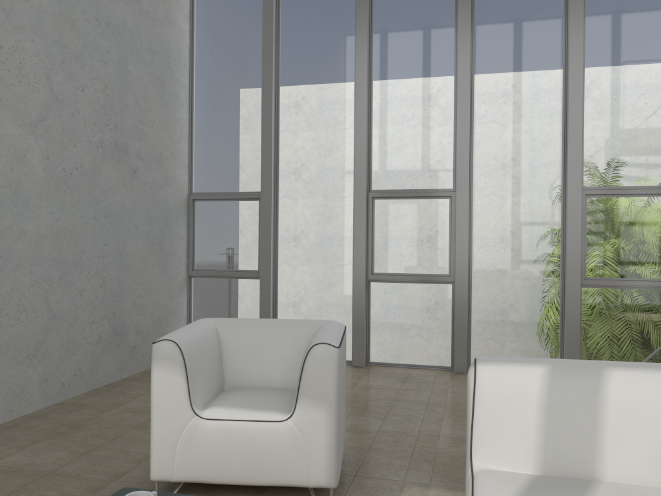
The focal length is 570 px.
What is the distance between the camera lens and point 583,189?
4.85 metres

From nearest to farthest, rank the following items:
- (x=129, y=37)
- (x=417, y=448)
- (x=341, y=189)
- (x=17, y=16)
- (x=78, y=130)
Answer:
1. (x=417, y=448)
2. (x=17, y=16)
3. (x=78, y=130)
4. (x=129, y=37)
5. (x=341, y=189)

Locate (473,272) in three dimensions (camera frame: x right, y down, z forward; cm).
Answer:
(127, 22, 510)

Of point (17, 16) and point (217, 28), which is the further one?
point (217, 28)

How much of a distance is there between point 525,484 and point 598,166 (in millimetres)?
3800

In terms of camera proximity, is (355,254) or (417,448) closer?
(417,448)

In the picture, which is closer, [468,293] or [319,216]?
[468,293]

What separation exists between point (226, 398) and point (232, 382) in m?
0.24

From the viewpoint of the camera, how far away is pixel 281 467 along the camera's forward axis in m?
2.41

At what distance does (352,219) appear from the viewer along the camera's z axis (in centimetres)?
537

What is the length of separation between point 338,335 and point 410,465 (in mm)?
829

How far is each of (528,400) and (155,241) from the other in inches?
157

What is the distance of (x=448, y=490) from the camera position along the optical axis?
2606 mm

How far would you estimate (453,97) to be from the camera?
515 centimetres

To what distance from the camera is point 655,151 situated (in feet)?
15.6

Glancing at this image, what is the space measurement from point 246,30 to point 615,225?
3.86 metres

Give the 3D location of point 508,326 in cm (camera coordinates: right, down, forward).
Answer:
(157, 69, 503)

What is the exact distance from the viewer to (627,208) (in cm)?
480

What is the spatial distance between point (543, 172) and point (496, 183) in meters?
0.40

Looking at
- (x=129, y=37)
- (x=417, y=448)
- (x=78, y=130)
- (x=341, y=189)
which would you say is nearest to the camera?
(x=417, y=448)

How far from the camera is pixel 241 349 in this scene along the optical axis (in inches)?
116

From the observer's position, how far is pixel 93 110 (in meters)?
4.31

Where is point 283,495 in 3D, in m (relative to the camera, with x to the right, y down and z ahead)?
(-0.21, 1.10, 2.54)
